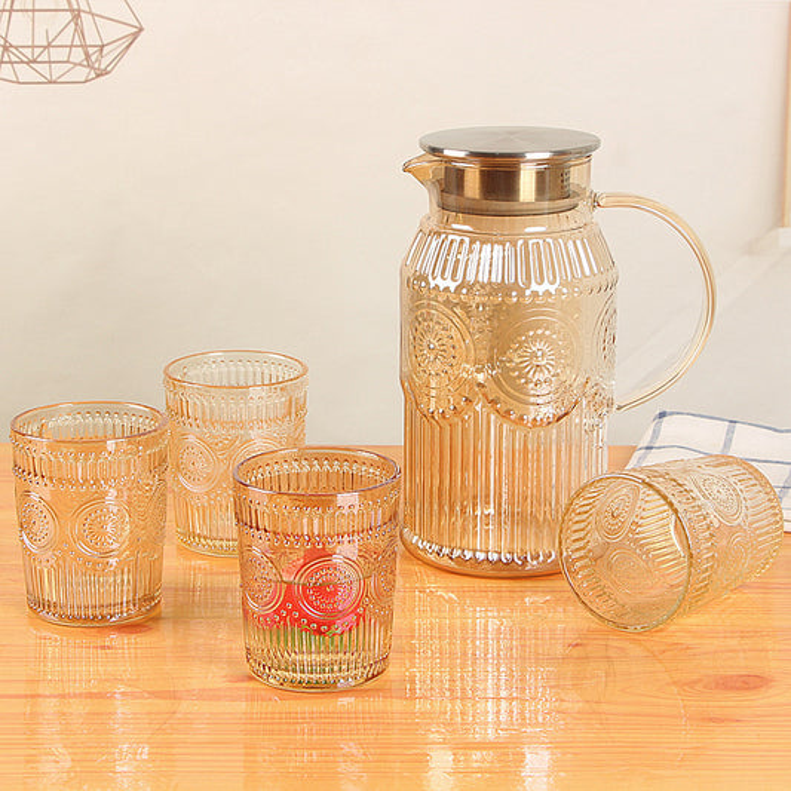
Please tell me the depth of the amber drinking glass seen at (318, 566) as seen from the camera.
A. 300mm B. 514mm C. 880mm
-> C
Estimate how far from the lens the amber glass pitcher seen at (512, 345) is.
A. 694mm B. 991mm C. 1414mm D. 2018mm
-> B
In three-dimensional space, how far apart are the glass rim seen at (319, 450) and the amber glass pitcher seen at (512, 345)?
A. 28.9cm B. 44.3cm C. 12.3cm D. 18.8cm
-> C
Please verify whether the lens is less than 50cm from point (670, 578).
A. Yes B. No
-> B
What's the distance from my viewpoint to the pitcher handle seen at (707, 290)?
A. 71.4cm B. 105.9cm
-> B
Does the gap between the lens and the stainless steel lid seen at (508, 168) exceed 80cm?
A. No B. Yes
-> B
